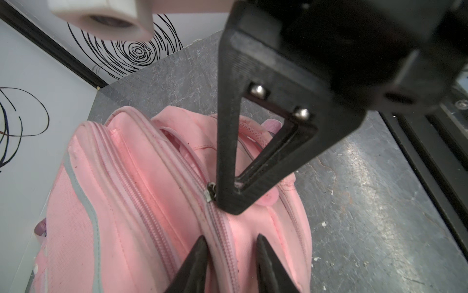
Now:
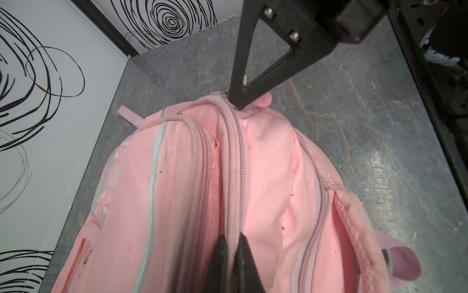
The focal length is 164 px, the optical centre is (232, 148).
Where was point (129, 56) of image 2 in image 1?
[97, 88]
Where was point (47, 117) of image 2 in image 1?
[4, 160]
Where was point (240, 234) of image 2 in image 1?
moved
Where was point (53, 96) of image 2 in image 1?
[11, 137]
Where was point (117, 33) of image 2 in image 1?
[83, 67]
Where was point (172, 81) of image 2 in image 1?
[143, 106]
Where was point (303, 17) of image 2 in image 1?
moved
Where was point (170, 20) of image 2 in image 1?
[137, 50]
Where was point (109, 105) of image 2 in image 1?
hidden
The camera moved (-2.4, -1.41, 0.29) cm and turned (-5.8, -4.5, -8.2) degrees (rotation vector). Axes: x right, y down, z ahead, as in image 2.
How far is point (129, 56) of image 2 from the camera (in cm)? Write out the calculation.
Same point in image 1: (97, 88)
Lens distortion: small, but non-square pixels can throw off triangulation
Estimated depth ≈ 61.6 cm
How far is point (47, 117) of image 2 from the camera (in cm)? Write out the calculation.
Same point in image 1: (4, 160)
Lens distortion: small
With the camera's turn undone = (4, 160) rotated by (5.8, 4.5, 8.2) degrees = (38, 114)
Shift in x = 38 − 47 = -9 px, too small to triangulate
Estimated depth ≈ 41.4 cm
